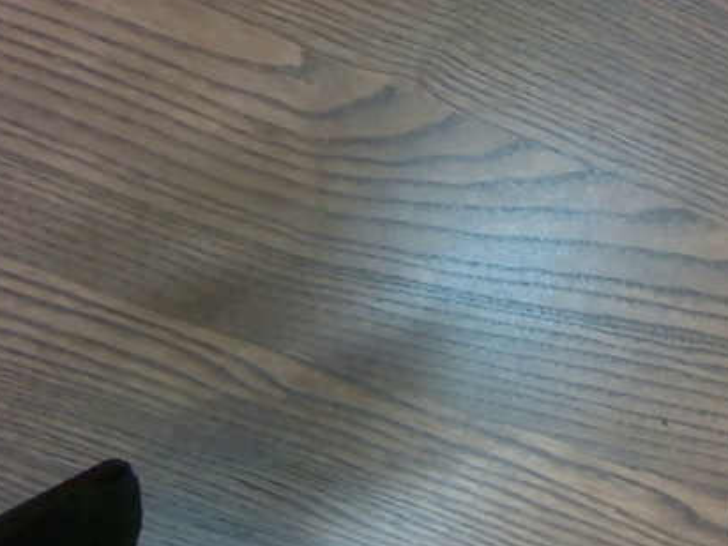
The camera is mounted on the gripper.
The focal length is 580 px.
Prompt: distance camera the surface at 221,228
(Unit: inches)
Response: 10

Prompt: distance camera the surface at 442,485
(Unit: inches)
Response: 10

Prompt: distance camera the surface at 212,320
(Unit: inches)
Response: 10

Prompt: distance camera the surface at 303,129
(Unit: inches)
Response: 10

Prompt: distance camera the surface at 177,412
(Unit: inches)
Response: 10

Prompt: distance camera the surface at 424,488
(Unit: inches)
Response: 10

